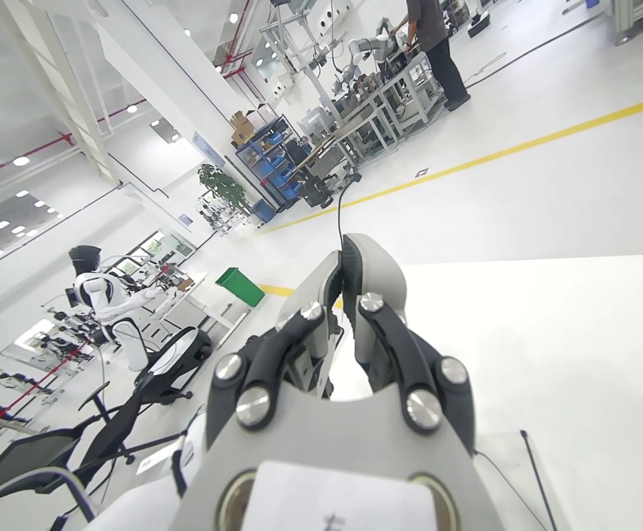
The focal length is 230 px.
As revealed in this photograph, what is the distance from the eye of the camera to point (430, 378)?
0.212ft

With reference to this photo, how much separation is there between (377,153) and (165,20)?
15.215 feet

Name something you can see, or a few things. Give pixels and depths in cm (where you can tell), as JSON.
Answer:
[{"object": "zip tie", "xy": [339, 223]}, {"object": "table", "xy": [526, 327], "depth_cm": 29.7}]

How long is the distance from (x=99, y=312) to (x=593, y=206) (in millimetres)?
3344

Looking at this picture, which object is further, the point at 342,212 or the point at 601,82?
the point at 342,212

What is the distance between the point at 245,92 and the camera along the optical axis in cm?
626.3

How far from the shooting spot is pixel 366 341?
86mm

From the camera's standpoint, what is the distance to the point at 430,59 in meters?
2.79

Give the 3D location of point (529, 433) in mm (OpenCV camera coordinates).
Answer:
(193, 189, 229)

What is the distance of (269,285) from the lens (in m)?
2.77

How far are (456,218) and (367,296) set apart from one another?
1.73 metres

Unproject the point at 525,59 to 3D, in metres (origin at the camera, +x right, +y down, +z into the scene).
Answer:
(2.298, -2.346, 2.785)

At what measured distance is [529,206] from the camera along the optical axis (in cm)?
128.1

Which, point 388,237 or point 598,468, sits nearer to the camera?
point 598,468

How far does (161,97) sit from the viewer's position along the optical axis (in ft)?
14.03

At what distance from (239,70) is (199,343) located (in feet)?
23.31

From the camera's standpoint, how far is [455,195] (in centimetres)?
178.3

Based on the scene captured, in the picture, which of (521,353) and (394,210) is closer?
(521,353)
